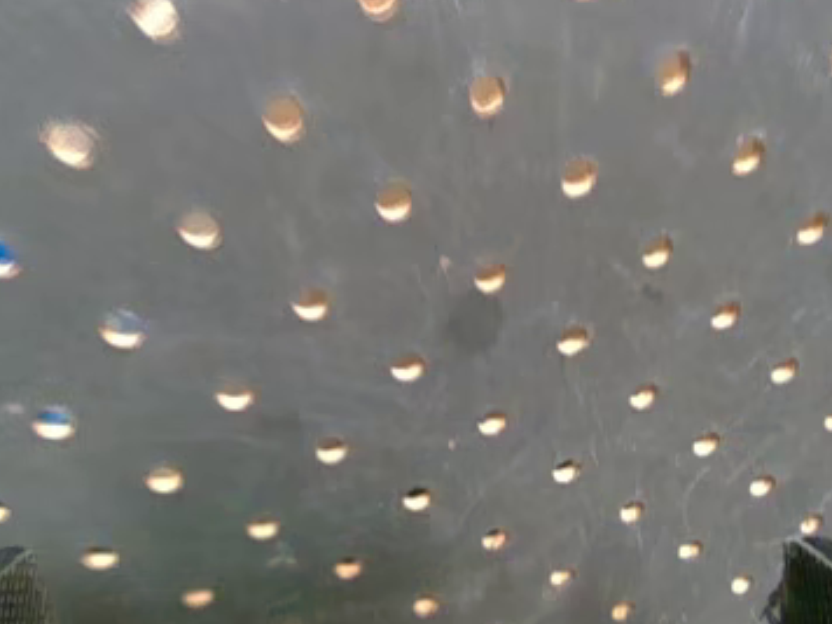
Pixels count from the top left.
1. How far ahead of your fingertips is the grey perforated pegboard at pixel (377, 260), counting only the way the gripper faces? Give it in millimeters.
~27 mm
